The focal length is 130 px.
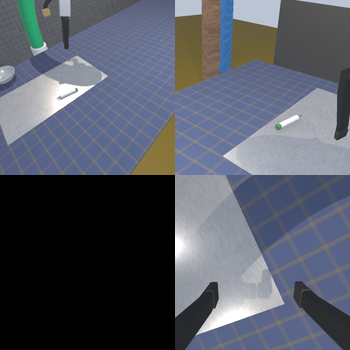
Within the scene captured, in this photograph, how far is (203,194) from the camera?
8.29 inches

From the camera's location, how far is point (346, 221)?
0.200 meters

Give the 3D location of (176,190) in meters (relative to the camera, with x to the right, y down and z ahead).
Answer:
(-0.156, -0.130, 0.213)

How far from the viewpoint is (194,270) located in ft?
0.730

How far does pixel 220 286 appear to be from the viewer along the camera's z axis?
0.221m

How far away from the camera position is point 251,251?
0.212 meters

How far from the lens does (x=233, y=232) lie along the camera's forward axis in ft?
0.696

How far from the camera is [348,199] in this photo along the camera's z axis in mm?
198

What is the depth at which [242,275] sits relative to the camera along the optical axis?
216mm

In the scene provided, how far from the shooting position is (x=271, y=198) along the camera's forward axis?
20.4cm
